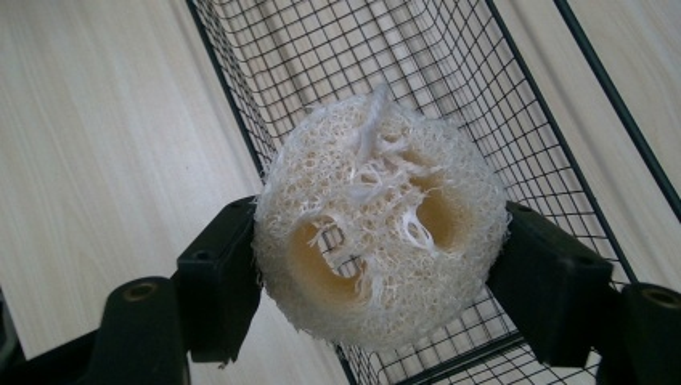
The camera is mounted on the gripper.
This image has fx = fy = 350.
Question: quick one: x, y, z of the pale loofah sponge from the camera in inches? axes x right, y up, z forward.
Answer: (0.3, 0.1, 2.7)

